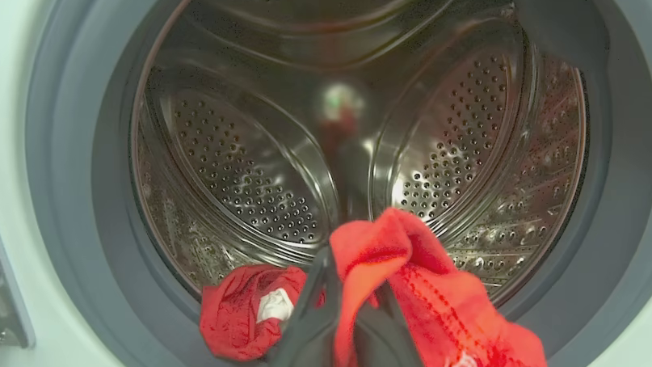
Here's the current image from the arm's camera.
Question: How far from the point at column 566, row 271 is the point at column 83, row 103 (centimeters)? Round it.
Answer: roughly 30 centimeters

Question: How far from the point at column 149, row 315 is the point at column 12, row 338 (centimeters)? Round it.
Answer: roughly 7 centimeters

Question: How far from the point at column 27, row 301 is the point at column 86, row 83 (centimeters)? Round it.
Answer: roughly 12 centimeters

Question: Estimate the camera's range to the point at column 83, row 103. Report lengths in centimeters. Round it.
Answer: The point at column 83, row 103 sits about 18 centimeters away.

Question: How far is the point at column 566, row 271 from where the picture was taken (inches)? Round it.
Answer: The depth is 10 inches.

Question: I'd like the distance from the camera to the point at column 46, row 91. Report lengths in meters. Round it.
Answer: Roughly 0.17 meters.

